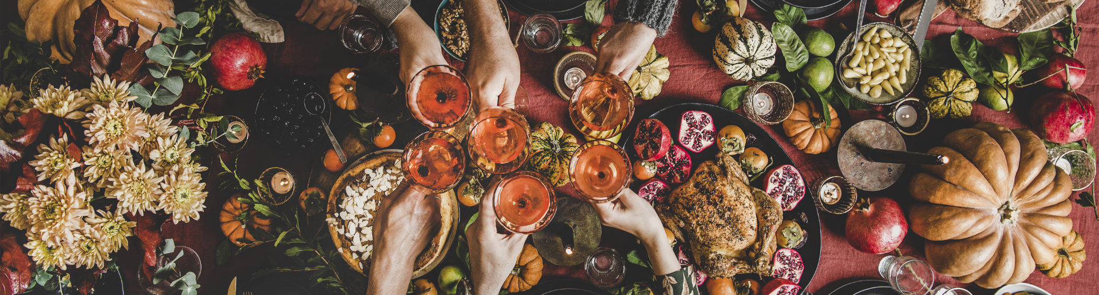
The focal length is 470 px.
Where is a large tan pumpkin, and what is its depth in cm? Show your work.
Position in the image: (990, 206)
Opposite edges: (955, 276), (1028, 131)
Span in pixels = √((1028 - 955)² + (276 - 131)²) = 162 px
True span ≈ 27.2 cm
Depth = focal length · true span / span in pixels = 470 · 27.2 / 162 = 78.9 cm
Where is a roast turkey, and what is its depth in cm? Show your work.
Position in the image: (723, 219)
Opposite edges: (688, 181), (769, 274)
Span in pixels = √((769 - 688)² + (274 - 181)²) = 123 px
True span ≈ 19.4 cm
Depth = focal length · true span / span in pixels = 470 · 19.4 / 123 = 74.1 cm
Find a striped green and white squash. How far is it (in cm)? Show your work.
Position in the image: (744, 48)
Opposite edges: (718, 34), (774, 64)
Span in pixels = √((774 - 718)² + (64 - 34)²) = 64 px
True span ≈ 10.5 cm
Depth = focal length · true span / span in pixels = 470 · 10.5 / 64 = 77.1 cm
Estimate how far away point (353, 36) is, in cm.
76.1
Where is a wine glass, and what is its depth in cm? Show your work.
Position in the image: (601, 106)
Opposite edges: (584, 133), (619, 77)
Span in pixels = √((619 - 584)² + (133 - 77)²) = 66 px
True span ≈ 8.8 cm
Depth = focal length · true span / span in pixels = 470 · 8.8 / 66 = 62.7 cm
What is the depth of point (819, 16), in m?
0.838
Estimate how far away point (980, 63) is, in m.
0.846
